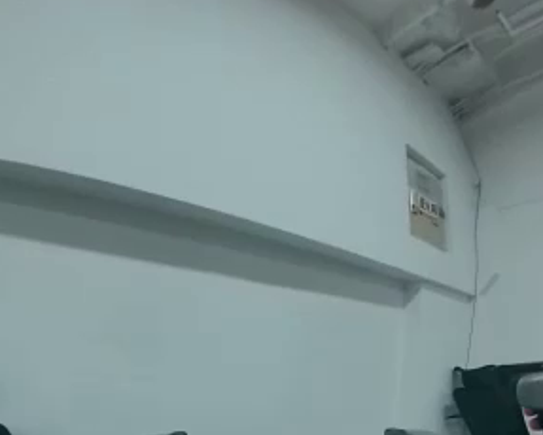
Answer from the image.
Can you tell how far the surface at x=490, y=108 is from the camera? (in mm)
Close to 2076 mm.
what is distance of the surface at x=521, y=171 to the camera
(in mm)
Somewhere near 1701 mm.
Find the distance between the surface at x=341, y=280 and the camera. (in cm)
About 119.5 cm.
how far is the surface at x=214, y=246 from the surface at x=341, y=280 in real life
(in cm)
57.7 cm or so.
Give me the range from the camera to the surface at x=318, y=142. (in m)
Approximately 1.167 m.
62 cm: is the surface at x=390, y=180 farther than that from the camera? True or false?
True
